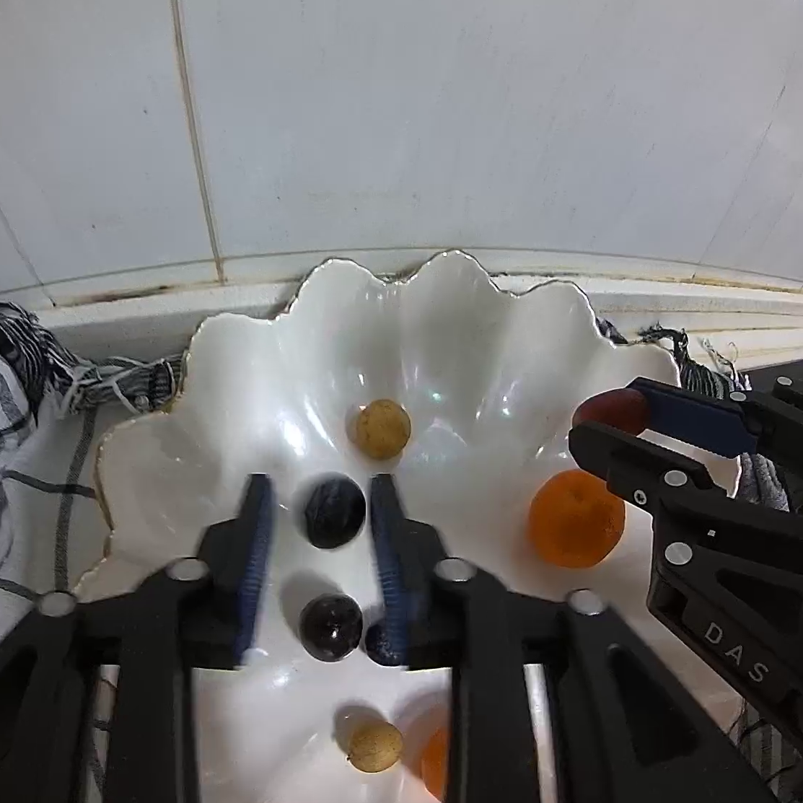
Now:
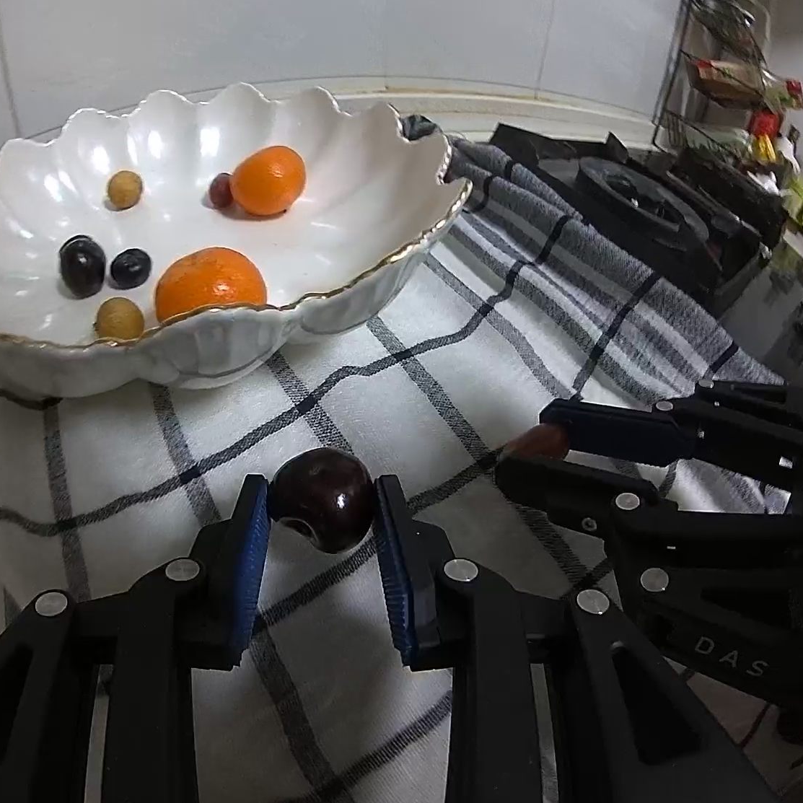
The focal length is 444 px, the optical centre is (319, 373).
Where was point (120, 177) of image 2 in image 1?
[380, 409]
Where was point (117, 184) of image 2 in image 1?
[375, 421]
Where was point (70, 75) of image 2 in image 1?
[316, 182]
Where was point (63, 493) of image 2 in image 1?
out of view
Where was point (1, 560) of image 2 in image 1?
out of view
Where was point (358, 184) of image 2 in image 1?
hidden
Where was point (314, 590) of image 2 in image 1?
out of view
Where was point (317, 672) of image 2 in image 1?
out of view
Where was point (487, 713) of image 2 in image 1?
on the gripper
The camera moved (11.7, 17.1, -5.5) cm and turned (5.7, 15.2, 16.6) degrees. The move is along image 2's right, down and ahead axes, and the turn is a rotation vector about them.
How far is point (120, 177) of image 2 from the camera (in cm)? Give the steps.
In image 1: (380, 409)
Lens distortion: too large to triangulate
Depth by eye ~ 25.6 cm
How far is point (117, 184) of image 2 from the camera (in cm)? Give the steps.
In image 1: (375, 421)
Lens distortion: too large to triangulate
Depth by eye ~ 25.5 cm
